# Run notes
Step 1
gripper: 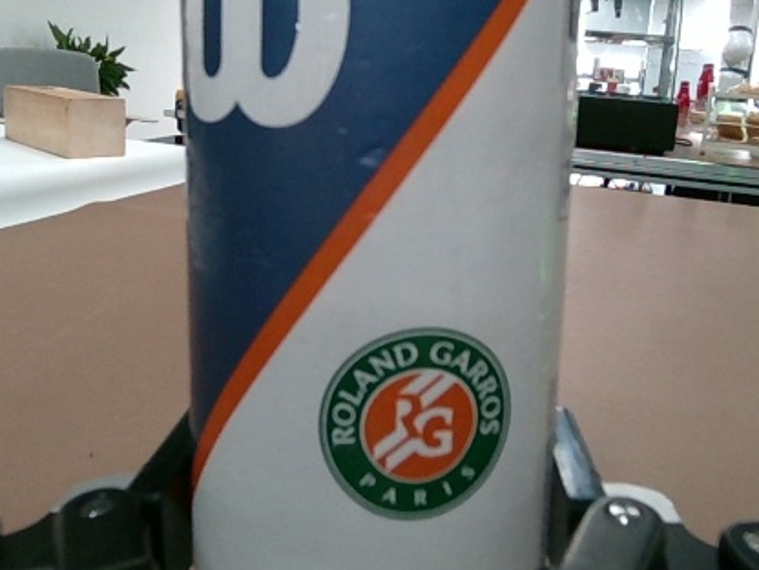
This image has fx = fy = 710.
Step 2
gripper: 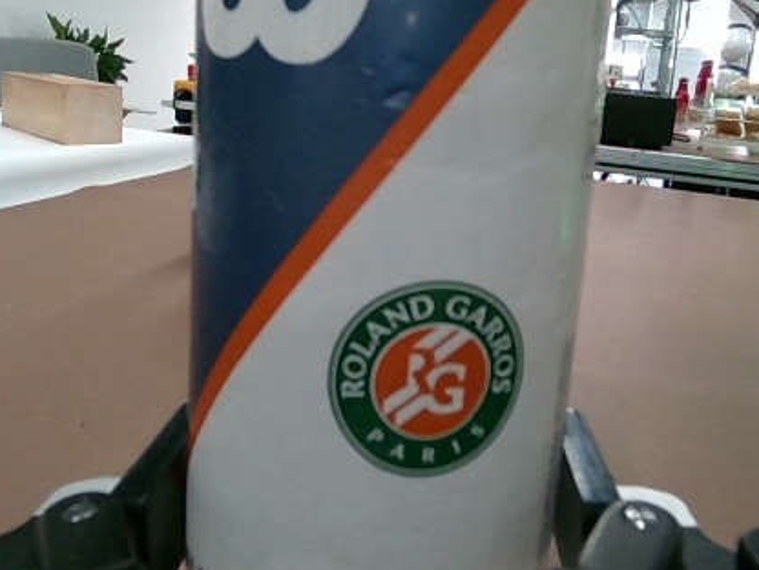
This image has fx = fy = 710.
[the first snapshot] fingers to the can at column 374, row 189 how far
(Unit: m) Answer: About 0.092 meters from the can at column 374, row 189.
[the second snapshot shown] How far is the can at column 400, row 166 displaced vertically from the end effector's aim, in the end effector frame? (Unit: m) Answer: 0.072 meters up.
